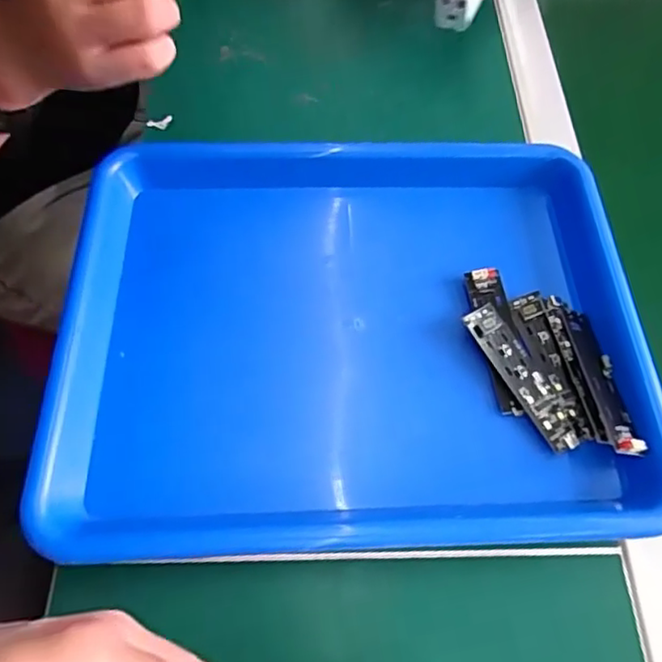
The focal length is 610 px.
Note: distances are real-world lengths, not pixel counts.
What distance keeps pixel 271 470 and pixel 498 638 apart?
0.470ft

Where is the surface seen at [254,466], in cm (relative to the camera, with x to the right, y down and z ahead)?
(-4.2, 7.3, 35.6)

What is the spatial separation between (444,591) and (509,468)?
0.072 metres

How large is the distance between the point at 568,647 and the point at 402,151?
0.300 m

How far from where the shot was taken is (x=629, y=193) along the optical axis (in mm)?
954

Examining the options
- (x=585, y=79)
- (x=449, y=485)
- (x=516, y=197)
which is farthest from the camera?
(x=585, y=79)

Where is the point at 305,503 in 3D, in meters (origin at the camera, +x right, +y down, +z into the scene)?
(-0.013, 0.090, 0.346)

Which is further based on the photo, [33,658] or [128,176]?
[128,176]

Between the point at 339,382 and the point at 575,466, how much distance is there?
0.462 ft

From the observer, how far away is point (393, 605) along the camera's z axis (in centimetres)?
33.9

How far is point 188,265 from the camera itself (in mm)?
404

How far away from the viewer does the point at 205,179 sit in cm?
41.1

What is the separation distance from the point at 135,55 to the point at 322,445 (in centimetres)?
23.7

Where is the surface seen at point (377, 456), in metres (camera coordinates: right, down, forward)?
(0.027, 0.069, 0.358)

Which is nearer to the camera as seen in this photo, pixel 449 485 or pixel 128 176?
pixel 449 485

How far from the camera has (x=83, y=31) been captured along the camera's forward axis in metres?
0.294

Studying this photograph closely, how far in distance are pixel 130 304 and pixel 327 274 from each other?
126 mm

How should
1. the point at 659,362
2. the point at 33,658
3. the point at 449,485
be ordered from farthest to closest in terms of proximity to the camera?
the point at 659,362
the point at 449,485
the point at 33,658

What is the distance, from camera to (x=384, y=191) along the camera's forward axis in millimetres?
426

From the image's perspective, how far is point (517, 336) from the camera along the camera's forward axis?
1.226 feet

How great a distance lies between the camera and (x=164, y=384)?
0.372 meters

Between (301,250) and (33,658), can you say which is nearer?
(33,658)

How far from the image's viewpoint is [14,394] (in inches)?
49.37
